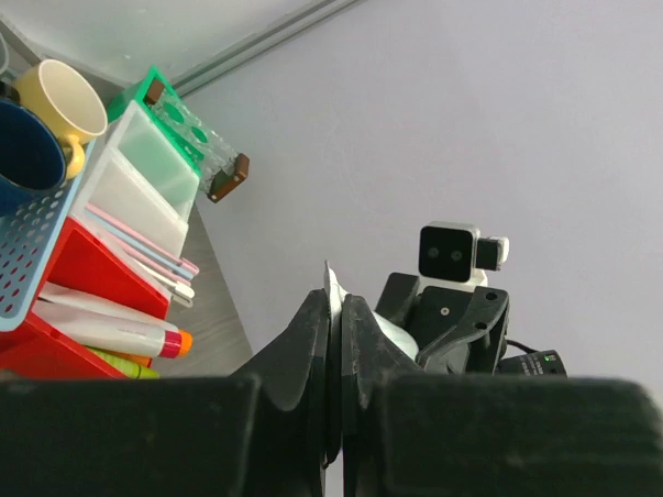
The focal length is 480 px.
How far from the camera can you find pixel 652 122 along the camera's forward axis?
0.682 m

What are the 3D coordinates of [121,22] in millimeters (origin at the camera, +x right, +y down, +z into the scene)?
(-293, -315, 661)

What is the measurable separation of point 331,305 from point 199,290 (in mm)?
649

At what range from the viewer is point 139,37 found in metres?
0.707

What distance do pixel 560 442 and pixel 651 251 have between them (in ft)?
2.608

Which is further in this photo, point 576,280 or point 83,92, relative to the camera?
point 576,280

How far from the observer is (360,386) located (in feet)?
0.249

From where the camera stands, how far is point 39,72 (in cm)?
43.2

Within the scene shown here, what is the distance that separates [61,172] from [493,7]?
0.666 m

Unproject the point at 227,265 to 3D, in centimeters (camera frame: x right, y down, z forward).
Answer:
(-18.4, 3.0, 84.3)

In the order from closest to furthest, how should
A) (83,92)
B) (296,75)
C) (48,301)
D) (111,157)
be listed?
(48,301), (83,92), (111,157), (296,75)

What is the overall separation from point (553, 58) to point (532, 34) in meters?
0.051

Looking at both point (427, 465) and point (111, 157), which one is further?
point (111, 157)

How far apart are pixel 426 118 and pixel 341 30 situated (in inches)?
8.35

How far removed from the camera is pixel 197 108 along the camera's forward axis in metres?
0.869

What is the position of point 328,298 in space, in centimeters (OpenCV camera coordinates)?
(-0.1, 1.4, 12.9)

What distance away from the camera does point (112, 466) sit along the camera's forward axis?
0.031 m

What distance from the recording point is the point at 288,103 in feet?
2.715

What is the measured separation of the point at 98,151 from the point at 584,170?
0.668 m

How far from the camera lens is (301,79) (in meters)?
0.821

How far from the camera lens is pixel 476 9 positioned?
74.7 cm

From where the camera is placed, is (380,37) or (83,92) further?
(380,37)

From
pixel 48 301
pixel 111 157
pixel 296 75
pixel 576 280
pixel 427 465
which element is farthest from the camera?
pixel 296 75
